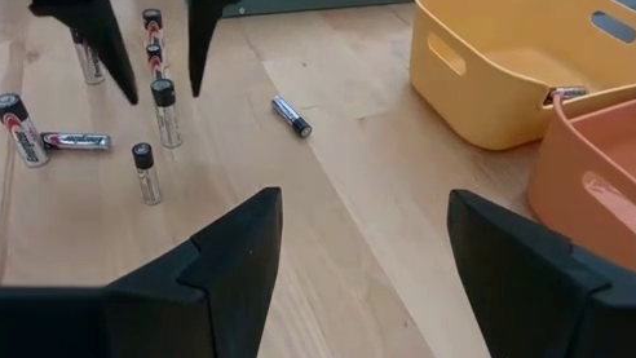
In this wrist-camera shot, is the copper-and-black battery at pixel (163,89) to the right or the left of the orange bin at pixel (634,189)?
Left
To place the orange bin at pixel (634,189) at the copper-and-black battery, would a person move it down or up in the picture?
Up
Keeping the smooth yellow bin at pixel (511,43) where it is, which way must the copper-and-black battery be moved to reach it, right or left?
Right
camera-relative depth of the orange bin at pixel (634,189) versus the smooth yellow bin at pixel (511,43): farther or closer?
Closer
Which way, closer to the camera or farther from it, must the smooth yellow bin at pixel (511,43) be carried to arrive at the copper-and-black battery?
Closer
